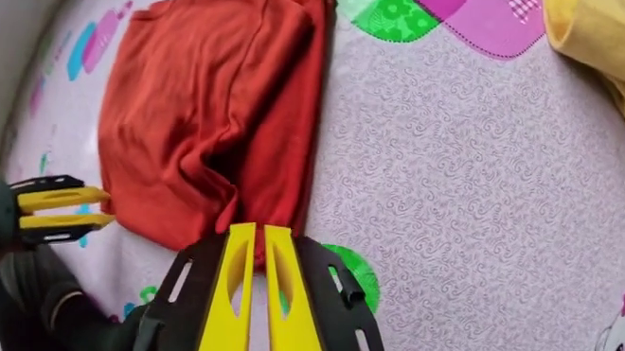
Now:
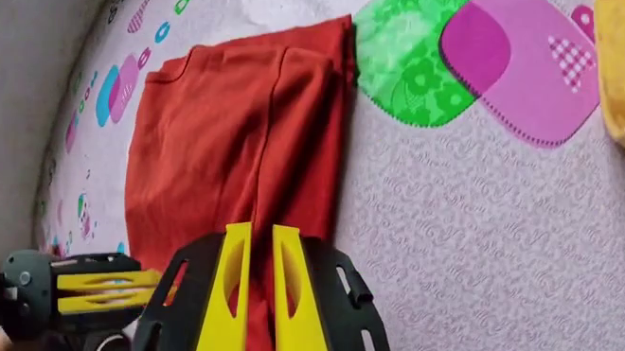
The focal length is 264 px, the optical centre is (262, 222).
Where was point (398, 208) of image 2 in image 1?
[378, 106]
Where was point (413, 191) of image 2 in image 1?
[391, 91]
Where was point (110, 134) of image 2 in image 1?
[81, 86]
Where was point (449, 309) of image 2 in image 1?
[435, 195]
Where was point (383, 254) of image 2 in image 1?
[367, 148]
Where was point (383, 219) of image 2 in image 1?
[366, 115]
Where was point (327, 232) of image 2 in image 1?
[311, 132]
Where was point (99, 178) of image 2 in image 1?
[66, 131]
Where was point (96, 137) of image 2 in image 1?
[65, 93]
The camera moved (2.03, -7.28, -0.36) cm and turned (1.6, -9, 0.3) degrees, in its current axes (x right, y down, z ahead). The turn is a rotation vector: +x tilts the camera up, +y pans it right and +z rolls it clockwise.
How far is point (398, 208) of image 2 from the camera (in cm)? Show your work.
Same point in image 1: (378, 106)
Lens distortion: too large to triangulate
Depth by eye ~ 16.5 cm
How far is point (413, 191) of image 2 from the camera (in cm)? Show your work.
Same point in image 1: (391, 91)
Lens distortion: too large to triangulate
Depth by eye ~ 15.8 cm
